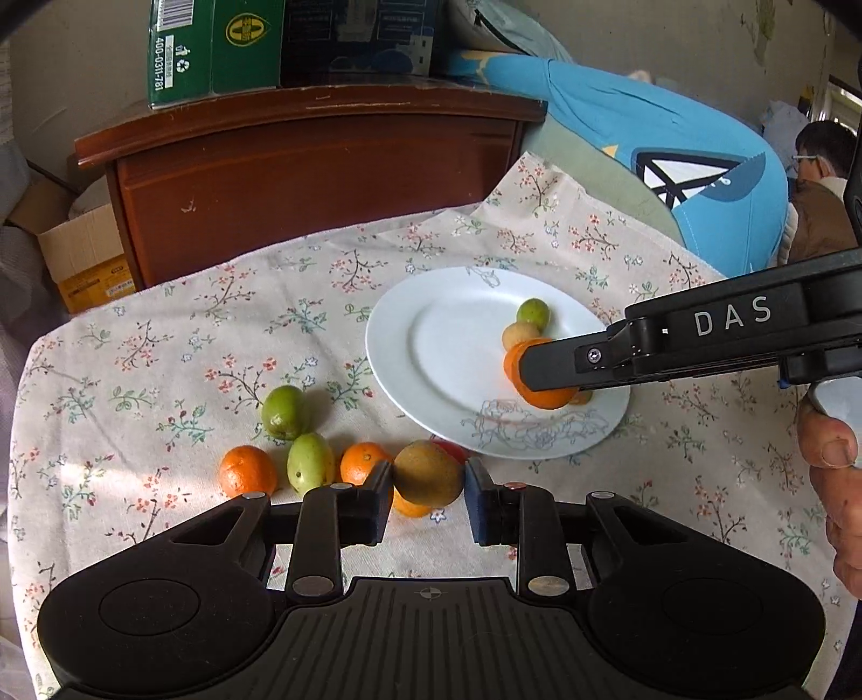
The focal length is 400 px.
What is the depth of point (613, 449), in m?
0.254
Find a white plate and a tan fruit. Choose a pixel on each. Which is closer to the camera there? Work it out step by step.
White plate: at (432, 334), depth ≈ 30.9 cm
Tan fruit: at (429, 477), depth ≈ 14.1 cm
Compare the depths: 14.1 < 30.9
Closer to the camera: tan fruit
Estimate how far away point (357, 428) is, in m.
0.243
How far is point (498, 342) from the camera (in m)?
0.313
